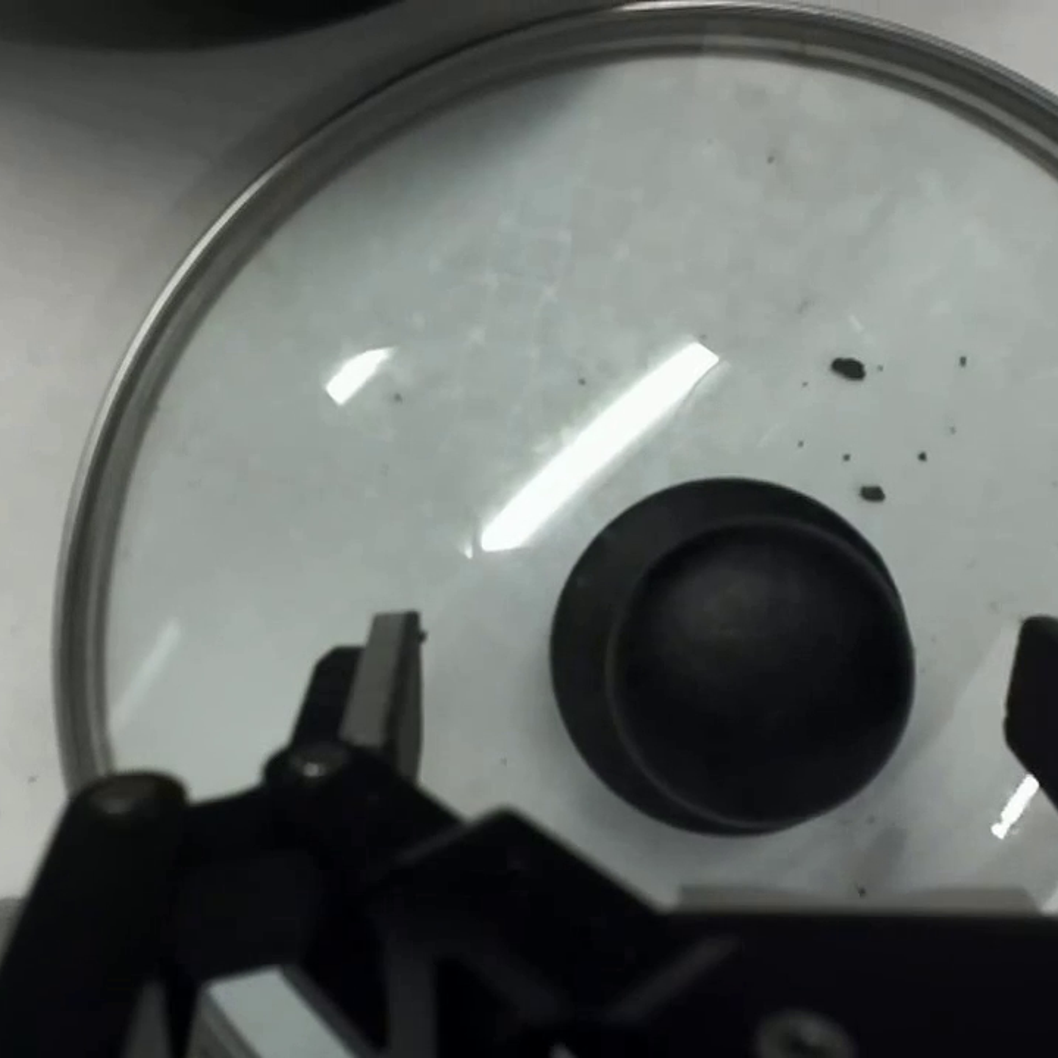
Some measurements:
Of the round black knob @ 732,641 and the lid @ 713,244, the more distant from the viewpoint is the lid.
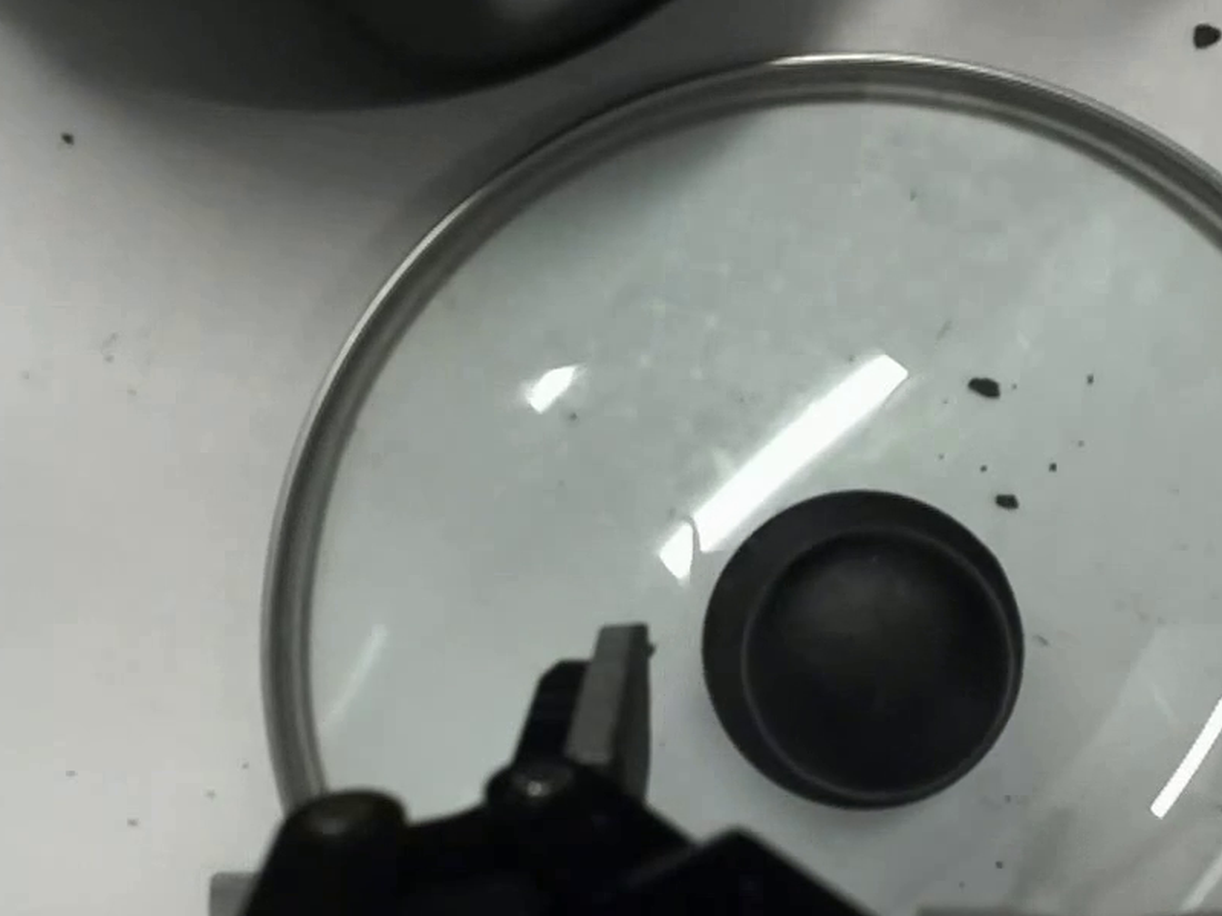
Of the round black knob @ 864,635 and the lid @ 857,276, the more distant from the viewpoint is the lid.
